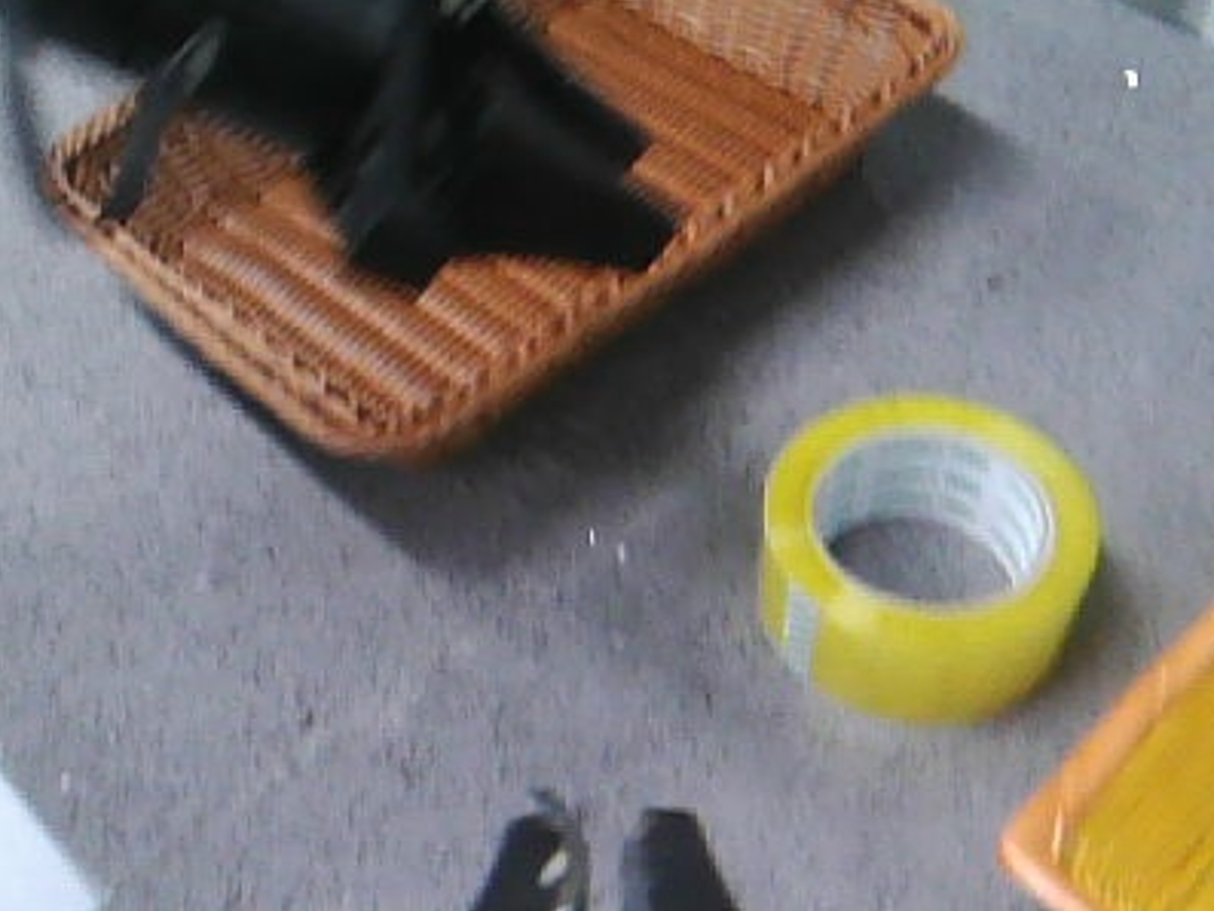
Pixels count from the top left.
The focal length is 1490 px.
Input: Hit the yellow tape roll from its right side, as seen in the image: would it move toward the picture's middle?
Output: Yes
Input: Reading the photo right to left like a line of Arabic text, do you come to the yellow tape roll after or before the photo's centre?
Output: Before
